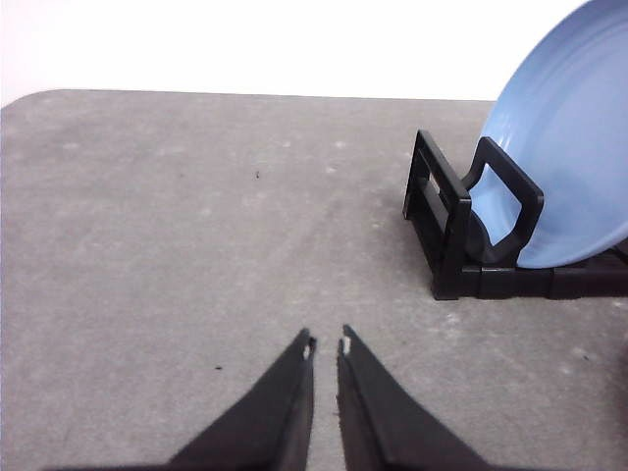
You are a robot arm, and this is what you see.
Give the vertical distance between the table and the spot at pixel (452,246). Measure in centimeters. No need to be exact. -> 4
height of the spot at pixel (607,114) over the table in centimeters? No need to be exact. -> 11
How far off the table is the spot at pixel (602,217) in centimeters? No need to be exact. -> 7
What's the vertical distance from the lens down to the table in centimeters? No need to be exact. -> 21
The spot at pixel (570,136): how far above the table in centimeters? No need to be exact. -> 9
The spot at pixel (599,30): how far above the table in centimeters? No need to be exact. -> 16
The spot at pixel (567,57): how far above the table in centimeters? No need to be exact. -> 14
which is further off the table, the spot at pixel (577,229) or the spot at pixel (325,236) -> spot at pixel (577,229)
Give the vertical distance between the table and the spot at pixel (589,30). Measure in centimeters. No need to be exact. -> 16
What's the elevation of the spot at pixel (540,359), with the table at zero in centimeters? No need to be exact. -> 0
